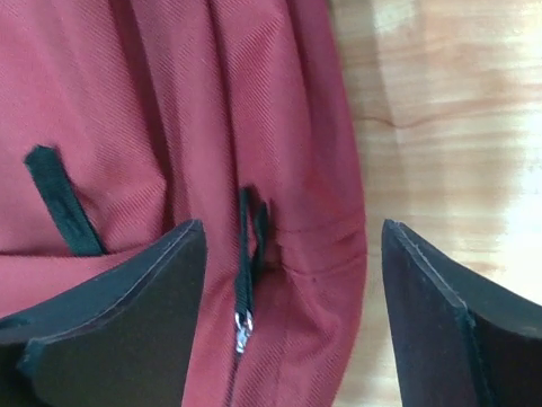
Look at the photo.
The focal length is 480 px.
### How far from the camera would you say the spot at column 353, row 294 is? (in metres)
It's about 0.182 metres away.

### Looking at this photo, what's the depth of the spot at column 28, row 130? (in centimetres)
It's about 17.6 centimetres away.

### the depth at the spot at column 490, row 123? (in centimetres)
It's about 18.7 centimetres away.

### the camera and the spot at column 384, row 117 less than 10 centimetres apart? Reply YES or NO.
NO

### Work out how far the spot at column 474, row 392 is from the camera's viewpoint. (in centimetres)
7.1 centimetres or so.

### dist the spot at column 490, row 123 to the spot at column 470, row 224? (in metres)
approx 0.042 metres

